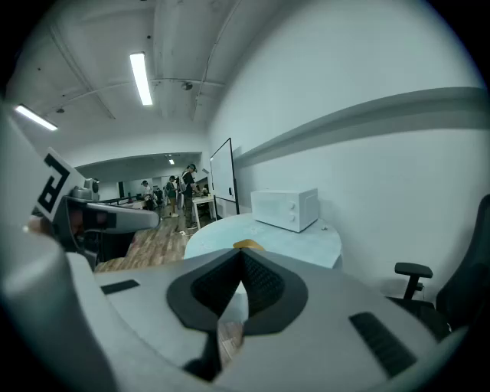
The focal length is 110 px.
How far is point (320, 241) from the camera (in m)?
0.531
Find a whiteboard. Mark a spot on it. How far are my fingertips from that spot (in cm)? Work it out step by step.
Where the fingertips would meet: pixel (237, 247), depth ~ 10.7 cm
Whiteboard: pixel (222, 159), depth ~ 182.7 cm
Ahead = object depth - fingertip depth = 182.7 - 10.7 = 172.0 cm
Right of the fingertips ~ -35.1 cm
Down from the fingertips ~ -60.3 cm
Distance = sqrt(ahead**2 + right**2 + down**2) = sqrt(172.0**2 + (-35.1)**2 + (-60.3)**2) = 185.6 cm
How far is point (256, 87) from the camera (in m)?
1.059
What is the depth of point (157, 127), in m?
2.581
